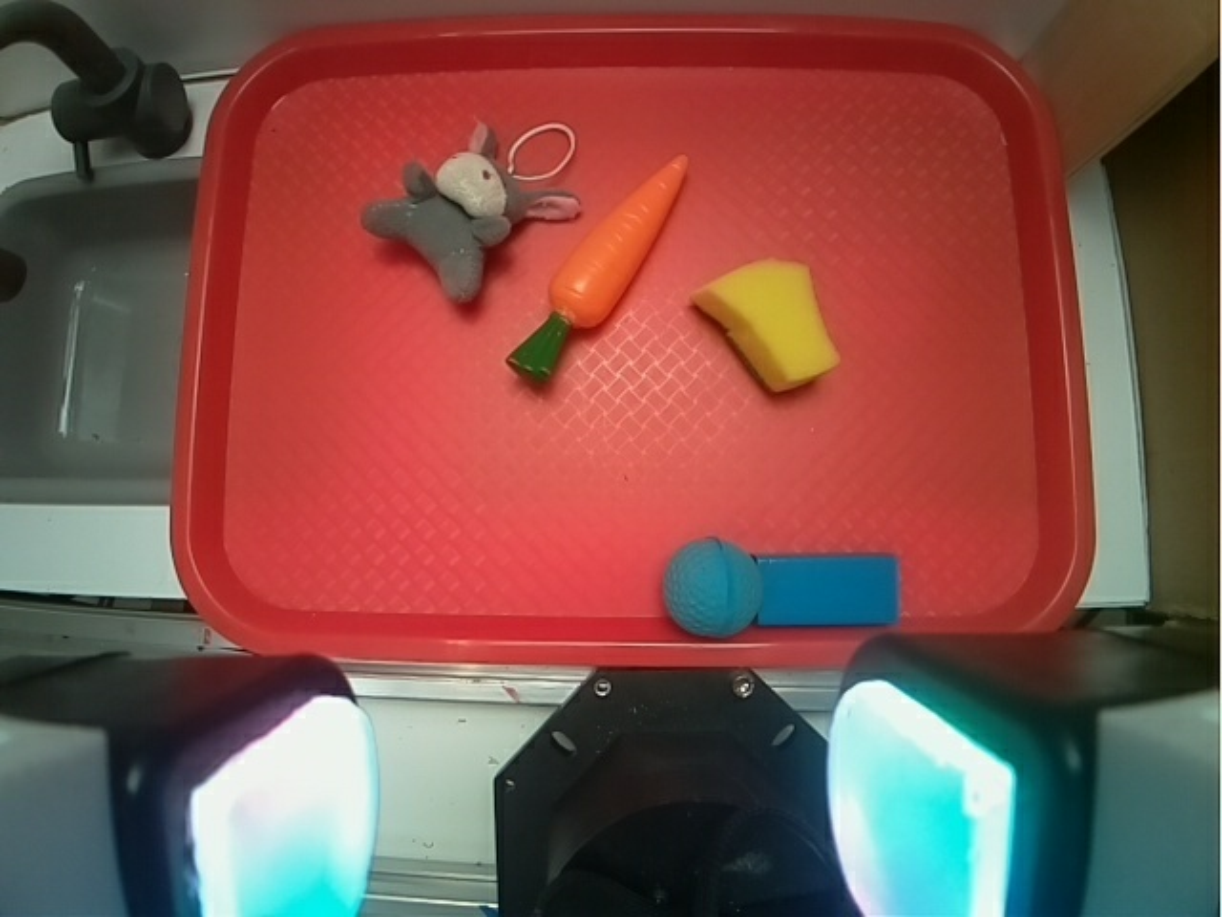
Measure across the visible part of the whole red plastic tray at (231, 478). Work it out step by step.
Physical span: about 37.9 cm
Edge pixels: (183, 338), (1079, 344)
Span in the image = sqrt((1079 - 183)^2 + (344 - 338)^2) = 896 px
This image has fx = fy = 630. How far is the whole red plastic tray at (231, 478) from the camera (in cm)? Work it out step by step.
Distance from the camera = focal length * physical span / span in the image = 630 * 37.9 / 896 = 26.6 cm
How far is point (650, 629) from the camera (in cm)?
25.1
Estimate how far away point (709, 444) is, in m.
0.26
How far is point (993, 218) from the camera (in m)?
0.27
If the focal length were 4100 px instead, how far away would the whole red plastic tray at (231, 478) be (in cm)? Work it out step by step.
Distance from the camera = focal length * physical span / span in the image = 4100 * 37.9 / 896 = 173.4 cm
